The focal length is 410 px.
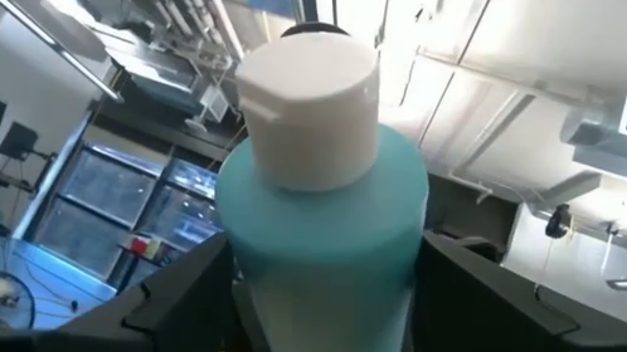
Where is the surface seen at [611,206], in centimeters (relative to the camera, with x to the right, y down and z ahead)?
(268.4, 27.8, 378.3)

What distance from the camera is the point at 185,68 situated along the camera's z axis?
162.54 inches

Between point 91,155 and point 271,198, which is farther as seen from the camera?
point 91,155

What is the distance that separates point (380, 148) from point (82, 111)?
5410 mm

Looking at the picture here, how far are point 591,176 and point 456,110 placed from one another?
1.271 metres

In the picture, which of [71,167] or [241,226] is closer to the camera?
[241,226]

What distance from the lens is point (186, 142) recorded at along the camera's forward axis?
191.94 inches

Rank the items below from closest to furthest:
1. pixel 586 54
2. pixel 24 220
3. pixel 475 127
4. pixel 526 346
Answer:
pixel 526 346 < pixel 586 54 < pixel 475 127 < pixel 24 220

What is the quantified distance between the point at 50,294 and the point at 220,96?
2.666 metres

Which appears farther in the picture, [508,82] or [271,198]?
[508,82]

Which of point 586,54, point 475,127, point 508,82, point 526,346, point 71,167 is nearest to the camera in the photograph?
point 526,346

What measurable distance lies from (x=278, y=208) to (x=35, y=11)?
13.749 ft

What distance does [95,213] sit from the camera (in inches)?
184.82

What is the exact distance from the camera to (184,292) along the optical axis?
69 millimetres

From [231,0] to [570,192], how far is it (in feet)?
11.241

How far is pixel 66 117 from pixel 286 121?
5288 mm

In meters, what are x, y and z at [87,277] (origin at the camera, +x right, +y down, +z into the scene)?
(-2.538, 1.137, 4.441)

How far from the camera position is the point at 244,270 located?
91mm

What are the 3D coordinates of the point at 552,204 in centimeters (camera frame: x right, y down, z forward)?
(239.6, 28.5, 420.1)

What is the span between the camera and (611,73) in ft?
8.259

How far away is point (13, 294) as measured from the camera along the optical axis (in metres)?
2.148

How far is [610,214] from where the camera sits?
393.2 centimetres

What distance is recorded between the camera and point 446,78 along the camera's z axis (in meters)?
3.181
